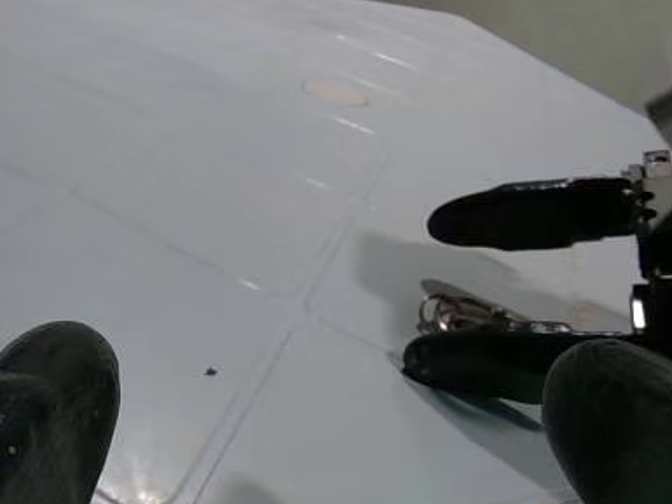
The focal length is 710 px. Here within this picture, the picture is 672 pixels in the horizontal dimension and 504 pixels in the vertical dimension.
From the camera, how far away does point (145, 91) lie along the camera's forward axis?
426mm

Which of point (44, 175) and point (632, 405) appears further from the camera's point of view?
point (44, 175)

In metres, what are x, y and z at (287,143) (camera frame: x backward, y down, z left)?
(-0.405, -0.060, 0.027)

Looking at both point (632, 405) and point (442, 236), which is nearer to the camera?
point (632, 405)

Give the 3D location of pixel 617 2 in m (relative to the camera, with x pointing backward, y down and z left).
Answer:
(-1.019, -0.339, -0.382)

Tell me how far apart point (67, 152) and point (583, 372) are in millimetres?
282

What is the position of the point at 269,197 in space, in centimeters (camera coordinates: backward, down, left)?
(-33.2, -2.5, 3.1)

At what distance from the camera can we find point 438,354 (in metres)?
0.237

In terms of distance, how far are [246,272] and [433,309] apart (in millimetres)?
72

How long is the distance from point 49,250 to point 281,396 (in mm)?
103

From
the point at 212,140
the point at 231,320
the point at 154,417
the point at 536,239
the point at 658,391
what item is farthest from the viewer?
the point at 212,140

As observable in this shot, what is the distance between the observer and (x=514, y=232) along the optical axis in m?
0.297

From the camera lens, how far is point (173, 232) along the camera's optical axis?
278 mm

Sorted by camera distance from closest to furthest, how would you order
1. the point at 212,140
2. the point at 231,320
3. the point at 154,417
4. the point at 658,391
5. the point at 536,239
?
the point at 658,391, the point at 154,417, the point at 231,320, the point at 536,239, the point at 212,140

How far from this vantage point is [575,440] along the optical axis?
3.82 inches

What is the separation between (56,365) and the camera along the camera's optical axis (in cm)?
8.3

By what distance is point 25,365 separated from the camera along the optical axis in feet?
0.264

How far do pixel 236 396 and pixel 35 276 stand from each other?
8.3 cm

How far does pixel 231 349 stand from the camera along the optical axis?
0.221m

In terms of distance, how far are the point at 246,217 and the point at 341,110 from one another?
0.653ft

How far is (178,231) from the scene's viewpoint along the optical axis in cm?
28.1

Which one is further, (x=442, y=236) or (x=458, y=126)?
(x=458, y=126)

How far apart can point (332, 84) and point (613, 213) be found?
304mm
